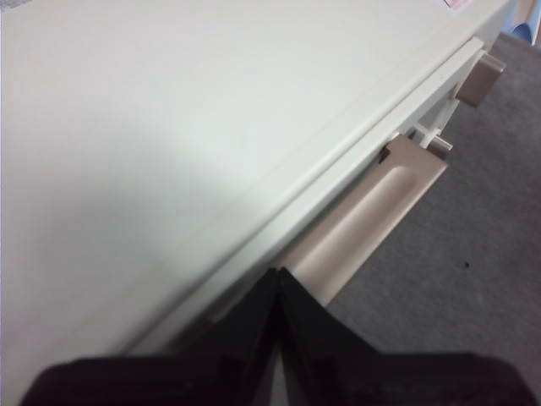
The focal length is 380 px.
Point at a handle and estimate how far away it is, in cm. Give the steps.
Pixel: (364, 219)
Opposite edges: (344, 199), (386, 236)
Size in pixels = √((386 - 344)² + (236 - 199)²) = 56 px
Actual size ≈ 2.1 cm
Depth = focal length · actual size / size in pixels = 380 · 2.1 / 56 = 14.2 cm
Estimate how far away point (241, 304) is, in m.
0.102
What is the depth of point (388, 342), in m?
0.309
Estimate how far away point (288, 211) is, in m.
0.143
